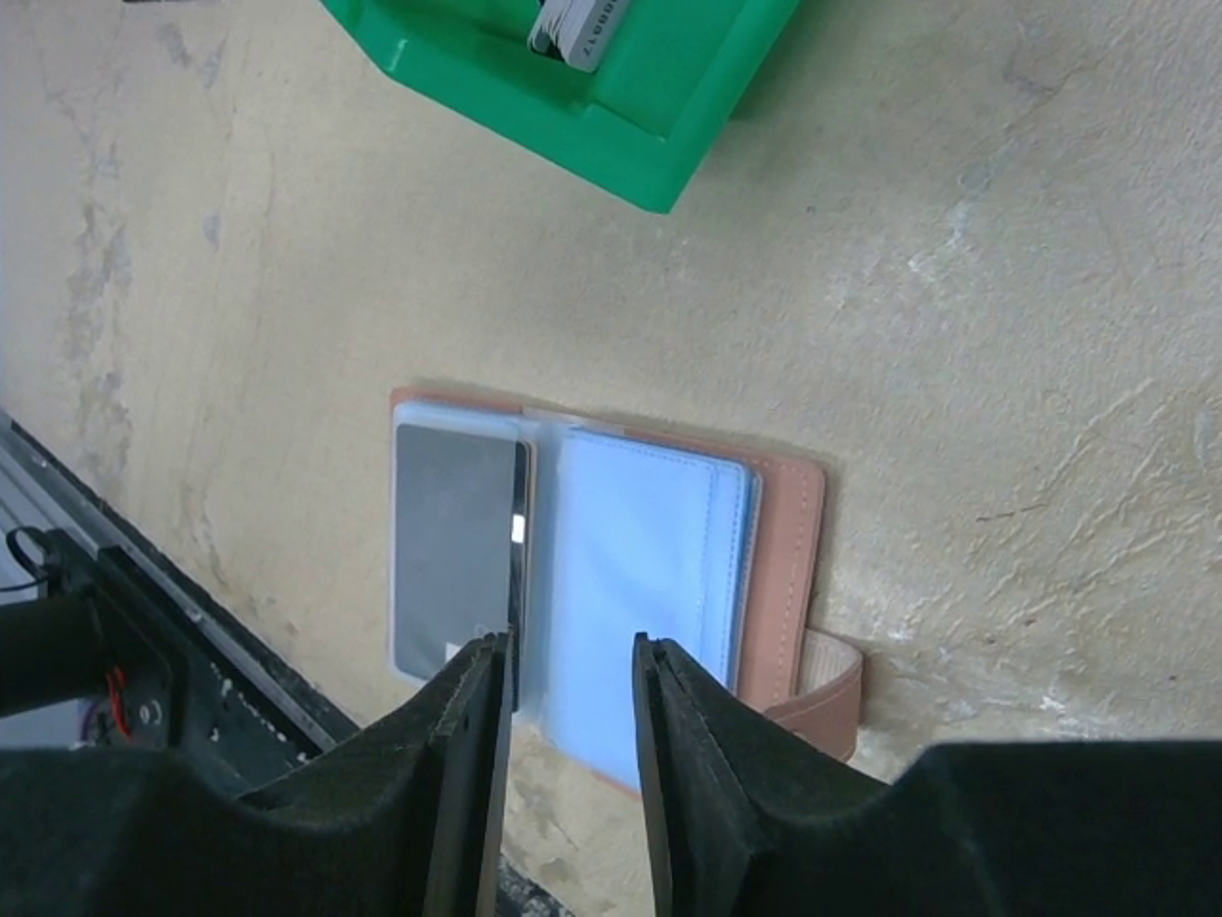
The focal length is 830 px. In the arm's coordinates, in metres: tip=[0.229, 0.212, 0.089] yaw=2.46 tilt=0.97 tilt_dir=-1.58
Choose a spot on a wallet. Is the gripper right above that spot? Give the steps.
Wallet: at (797, 667)
Where the gripper would land: (780, 551)
Gap right in the image ≈ 0.005 m
Gap up in the image ≈ -0.028 m
Image right, in the arm's axes = (cos(yaw), sin(yaw)) = (cos(2.46), sin(2.46)) = (-0.777, 0.630)
Image up, in the arm's axes = (-sin(yaw), cos(yaw)) = (-0.630, -0.777)
Move = gap right * image right + gap up * image up = 0.005 * (-0.777, 0.630) + (-0.028) * (-0.630, -0.777) = (0.014, 0.025) m
Goal = tip + move = (0.229, 0.212) + (0.014, 0.025) = (0.243, 0.237) m
Length of the move = sqrt(0.014^2 + 0.025^2) = 0.029 m
Lined up (within 0.02 m)? 0.029 >= 0.02, so no
